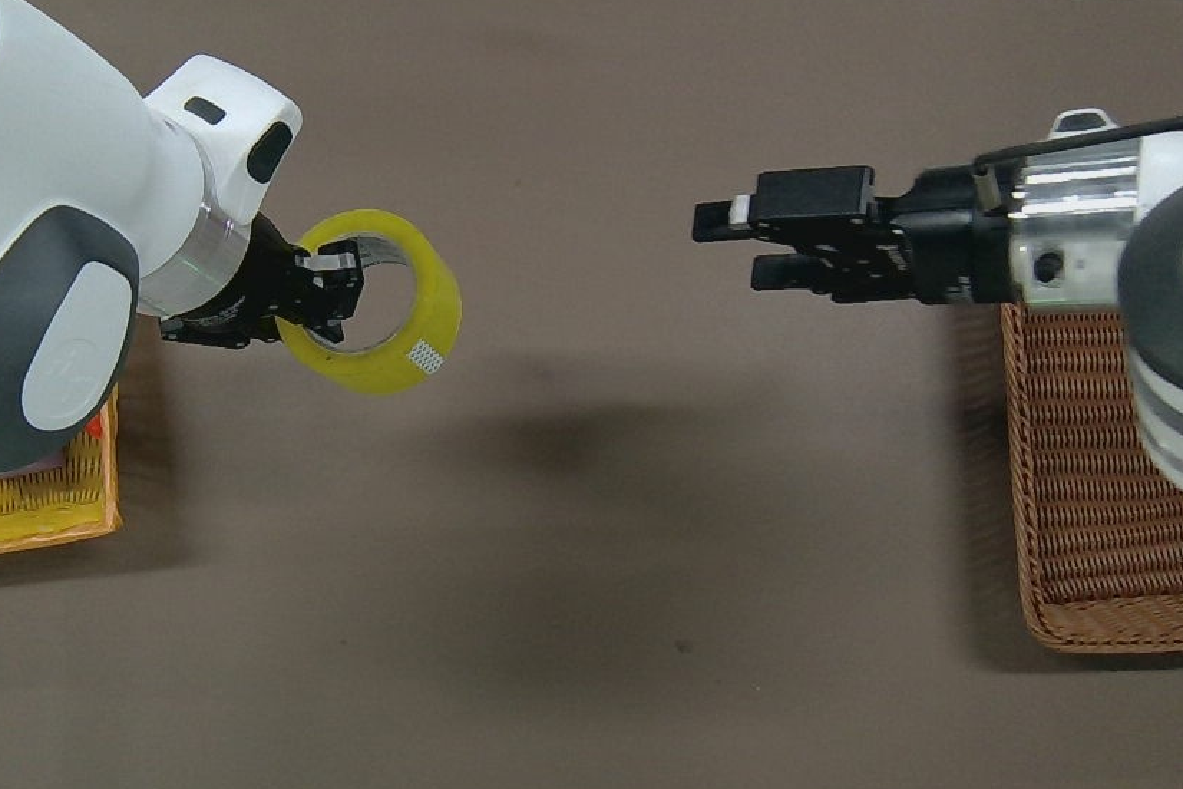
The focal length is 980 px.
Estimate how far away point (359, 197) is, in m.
0.874
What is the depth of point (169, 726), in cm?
83.0
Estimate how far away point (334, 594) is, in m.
0.842
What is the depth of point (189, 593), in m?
0.843
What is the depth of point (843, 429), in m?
0.849
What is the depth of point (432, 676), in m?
0.839
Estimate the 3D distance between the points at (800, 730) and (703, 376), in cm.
31.4
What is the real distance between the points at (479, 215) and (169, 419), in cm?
32.4
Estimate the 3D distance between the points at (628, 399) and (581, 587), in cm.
16.7
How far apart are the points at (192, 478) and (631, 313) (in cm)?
40.7
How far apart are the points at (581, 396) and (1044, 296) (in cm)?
42.5
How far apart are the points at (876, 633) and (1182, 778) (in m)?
0.277
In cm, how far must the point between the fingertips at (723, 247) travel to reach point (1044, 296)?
18.5
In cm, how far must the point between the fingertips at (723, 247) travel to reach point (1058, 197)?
19.1
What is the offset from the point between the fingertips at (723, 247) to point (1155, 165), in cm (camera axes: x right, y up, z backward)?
15.7, 0.6, 16.4
